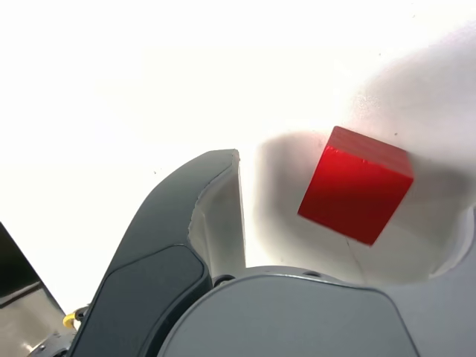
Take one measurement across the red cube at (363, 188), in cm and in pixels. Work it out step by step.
Physical size ≈ 3.6 cm
Endpoints: (316, 168), (399, 203)
Size in the image = sqrt((399 - 316)^2 + (203 - 168)^2) = 90 px
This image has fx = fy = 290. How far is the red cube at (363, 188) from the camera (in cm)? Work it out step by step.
Distance = focal length * physical size / size in the image = 290 * 3.6 / 90 = 11.6 cm
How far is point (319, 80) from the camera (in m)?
0.158
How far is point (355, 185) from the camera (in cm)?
11.9
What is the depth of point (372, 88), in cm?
15.0
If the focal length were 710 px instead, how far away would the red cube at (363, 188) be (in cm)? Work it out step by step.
Distance = focal length * physical size / size in the image = 710 * 3.6 / 90 = 28.4 cm
